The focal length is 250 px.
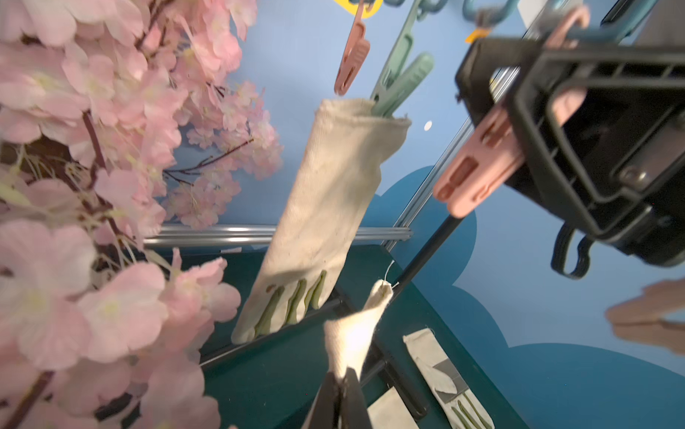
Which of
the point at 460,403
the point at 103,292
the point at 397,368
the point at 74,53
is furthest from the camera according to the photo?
the point at 460,403

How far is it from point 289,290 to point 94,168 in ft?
0.427

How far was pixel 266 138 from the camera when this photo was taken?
0.370 m

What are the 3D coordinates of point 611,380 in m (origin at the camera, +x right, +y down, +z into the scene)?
(0.600, 0.344, 0.539)

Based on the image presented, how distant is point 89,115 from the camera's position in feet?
0.449

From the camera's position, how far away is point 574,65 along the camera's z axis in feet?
0.270

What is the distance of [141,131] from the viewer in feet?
0.527

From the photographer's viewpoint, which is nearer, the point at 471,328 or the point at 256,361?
the point at 256,361

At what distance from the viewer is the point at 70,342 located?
0.268 ft

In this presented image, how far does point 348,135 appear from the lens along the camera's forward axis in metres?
0.148

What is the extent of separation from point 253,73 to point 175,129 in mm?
235

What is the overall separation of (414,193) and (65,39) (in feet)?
2.830

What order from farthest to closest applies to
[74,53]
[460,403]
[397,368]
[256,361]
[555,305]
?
[555,305] > [460,403] > [397,368] > [256,361] > [74,53]

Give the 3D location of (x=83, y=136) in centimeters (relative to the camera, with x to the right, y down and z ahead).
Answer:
(-13.8, -3.9, 13.4)

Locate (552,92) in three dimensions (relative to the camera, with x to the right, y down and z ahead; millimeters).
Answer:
(67, -36, 84)

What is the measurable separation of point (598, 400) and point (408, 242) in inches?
22.90

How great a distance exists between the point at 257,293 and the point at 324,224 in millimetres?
63

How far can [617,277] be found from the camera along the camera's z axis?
0.547m

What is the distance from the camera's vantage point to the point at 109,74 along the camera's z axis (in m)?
0.143

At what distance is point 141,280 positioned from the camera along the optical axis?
0.102 m

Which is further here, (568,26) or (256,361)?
(256,361)

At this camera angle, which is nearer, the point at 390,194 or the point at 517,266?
the point at 517,266

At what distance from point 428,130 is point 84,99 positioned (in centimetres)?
71.0
